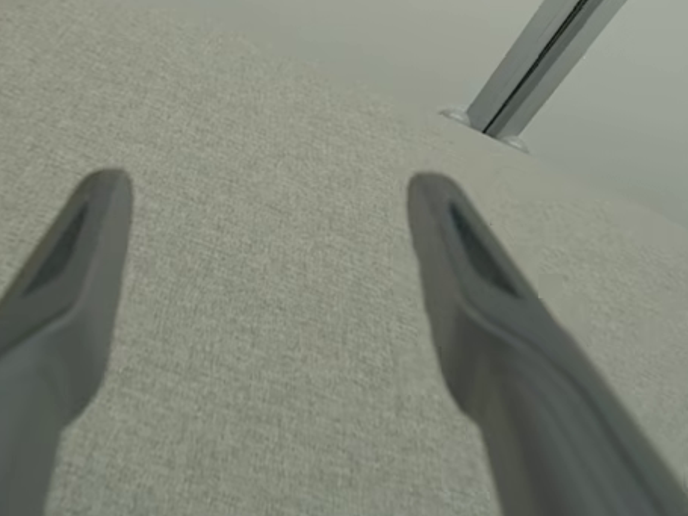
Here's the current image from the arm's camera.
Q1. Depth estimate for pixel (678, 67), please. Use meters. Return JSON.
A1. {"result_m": 0.72}

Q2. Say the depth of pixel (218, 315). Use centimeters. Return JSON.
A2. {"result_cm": 24}

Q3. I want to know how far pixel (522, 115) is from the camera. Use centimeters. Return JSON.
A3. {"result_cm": 77}

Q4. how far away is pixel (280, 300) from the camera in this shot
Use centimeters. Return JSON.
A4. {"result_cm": 26}

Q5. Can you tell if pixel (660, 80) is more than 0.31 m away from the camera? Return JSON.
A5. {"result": true}

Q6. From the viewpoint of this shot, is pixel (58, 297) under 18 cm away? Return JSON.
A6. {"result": true}

